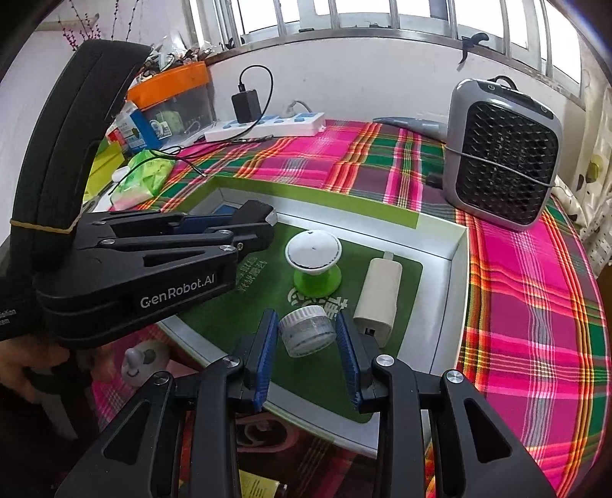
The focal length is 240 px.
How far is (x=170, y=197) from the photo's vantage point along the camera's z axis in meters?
0.294

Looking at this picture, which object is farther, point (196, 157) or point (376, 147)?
point (196, 157)

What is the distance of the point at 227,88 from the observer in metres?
0.540

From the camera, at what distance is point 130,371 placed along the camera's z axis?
4.25 inches

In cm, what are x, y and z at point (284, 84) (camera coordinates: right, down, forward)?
(-5.2, -45.2, 49.5)

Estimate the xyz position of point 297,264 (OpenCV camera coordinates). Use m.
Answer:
(-0.004, 0.004, 0.135)

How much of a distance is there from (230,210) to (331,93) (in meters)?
0.455

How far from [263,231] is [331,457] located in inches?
5.65

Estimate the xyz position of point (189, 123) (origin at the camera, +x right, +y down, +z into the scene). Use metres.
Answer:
(-0.325, -0.380, 0.532)

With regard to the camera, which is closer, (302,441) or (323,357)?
(302,441)

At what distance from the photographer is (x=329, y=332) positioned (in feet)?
0.371

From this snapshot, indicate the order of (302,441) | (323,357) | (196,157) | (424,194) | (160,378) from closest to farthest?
(160,378) < (302,441) < (323,357) < (424,194) < (196,157)

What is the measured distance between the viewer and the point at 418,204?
0.691 ft

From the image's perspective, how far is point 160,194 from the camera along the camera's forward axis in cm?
30.7

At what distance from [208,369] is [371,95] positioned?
0.600m

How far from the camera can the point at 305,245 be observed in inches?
5.64

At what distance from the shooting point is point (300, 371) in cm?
12.3

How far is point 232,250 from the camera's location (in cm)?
9.6

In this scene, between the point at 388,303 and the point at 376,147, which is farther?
the point at 376,147

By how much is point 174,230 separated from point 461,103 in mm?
238

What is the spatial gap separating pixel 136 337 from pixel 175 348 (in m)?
0.047

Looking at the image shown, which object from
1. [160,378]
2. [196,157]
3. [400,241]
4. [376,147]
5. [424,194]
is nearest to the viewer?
[160,378]

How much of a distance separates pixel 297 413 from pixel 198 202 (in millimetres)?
210
